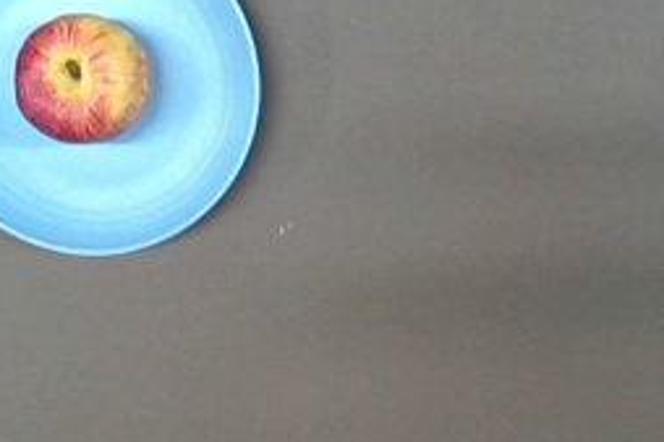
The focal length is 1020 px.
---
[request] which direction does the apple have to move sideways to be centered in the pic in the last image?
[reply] Right.
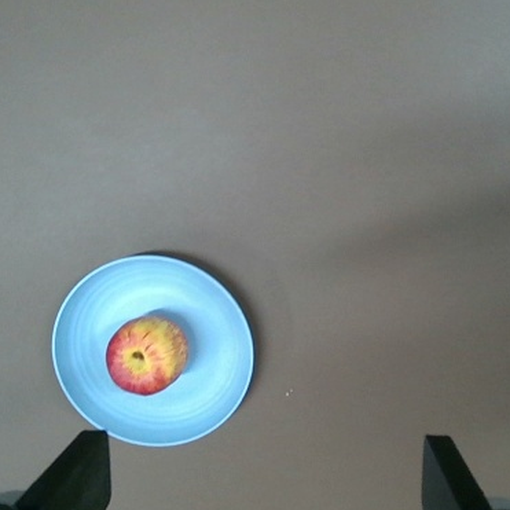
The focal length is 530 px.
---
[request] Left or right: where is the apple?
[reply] Left.
